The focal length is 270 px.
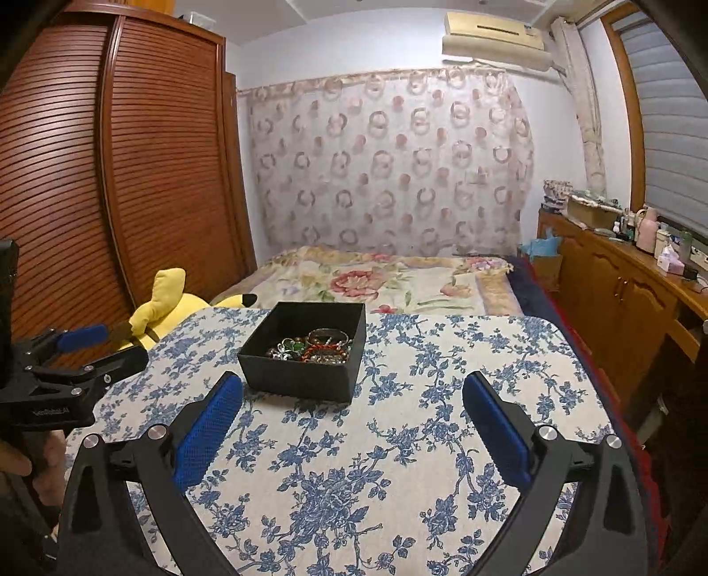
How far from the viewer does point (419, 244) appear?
84.14 inches

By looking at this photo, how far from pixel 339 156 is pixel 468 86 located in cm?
119.6

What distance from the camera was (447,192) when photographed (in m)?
1.900

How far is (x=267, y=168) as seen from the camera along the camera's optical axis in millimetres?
2072

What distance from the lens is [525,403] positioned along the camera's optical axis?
0.243 meters

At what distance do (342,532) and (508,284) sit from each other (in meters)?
1.224

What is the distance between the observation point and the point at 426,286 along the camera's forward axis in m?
1.170

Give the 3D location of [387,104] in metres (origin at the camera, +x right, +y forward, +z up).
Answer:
(0.265, 1.676, 1.474)

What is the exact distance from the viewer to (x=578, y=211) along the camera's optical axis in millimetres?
1210

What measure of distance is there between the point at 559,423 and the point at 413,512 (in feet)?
0.595

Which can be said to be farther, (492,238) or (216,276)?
(492,238)

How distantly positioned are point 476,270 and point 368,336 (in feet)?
3.527

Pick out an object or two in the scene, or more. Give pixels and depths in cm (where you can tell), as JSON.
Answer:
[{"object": "flowered cover", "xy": [390, 278], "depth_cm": 127.0}, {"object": "cluttered wooden cabinet", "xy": [620, 275]}, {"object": "yellow plush toy", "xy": [173, 305], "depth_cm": 66.1}, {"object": "blue-flowered tabletop", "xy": [398, 443], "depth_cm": 23.1}, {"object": "slatted wooden wardrobe", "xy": [110, 177]}, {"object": "black open box", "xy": [301, 375], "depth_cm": 27.4}]

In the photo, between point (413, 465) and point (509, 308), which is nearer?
point (413, 465)

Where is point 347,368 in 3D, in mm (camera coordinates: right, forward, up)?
(-5, 260, -68)

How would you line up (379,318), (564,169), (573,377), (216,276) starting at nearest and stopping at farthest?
(573,377)
(379,318)
(216,276)
(564,169)

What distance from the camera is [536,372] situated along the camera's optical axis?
28.0 cm

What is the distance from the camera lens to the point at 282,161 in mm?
2026
